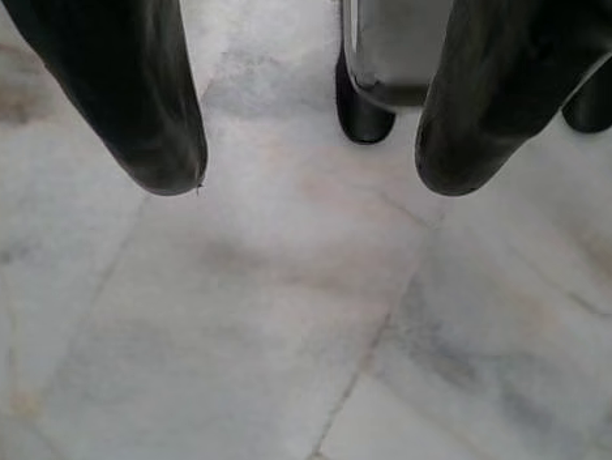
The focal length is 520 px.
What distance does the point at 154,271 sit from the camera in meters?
0.620

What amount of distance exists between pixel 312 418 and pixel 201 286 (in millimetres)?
200

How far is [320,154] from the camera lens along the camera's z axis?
0.612 metres

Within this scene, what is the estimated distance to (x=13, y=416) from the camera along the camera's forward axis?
0.625m

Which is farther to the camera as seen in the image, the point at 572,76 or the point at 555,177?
the point at 555,177

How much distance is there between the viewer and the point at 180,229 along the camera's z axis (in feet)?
2.028

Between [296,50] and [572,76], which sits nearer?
[572,76]

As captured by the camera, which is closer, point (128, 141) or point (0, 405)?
point (128, 141)

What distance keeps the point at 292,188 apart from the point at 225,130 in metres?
0.106

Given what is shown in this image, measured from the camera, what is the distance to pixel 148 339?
0.621 m

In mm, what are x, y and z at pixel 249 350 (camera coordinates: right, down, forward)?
(-67, 142, 617)

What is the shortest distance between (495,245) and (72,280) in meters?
0.503

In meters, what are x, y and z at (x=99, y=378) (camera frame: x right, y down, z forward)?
(-0.247, 0.177, 0.622)

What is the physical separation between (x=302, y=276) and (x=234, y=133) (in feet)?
0.607

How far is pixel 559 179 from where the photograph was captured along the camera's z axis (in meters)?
0.608

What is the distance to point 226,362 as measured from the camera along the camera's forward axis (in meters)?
0.618

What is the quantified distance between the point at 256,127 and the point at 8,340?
1.290 feet

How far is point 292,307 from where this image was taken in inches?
24.21

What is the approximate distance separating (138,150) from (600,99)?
63.1 centimetres

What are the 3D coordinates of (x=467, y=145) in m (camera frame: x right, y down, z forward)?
(0.027, -0.014, 0.086)

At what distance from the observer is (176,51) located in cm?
7.9
